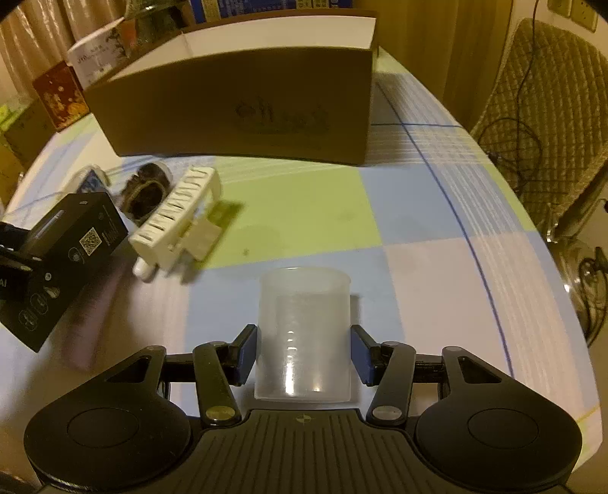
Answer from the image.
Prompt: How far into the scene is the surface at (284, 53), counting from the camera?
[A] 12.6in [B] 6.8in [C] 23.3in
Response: [B]

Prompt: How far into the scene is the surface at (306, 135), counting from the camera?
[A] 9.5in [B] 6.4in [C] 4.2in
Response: [A]

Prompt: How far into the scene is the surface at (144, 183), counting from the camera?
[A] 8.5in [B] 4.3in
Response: [A]

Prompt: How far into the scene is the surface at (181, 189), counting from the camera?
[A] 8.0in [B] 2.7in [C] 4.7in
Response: [A]

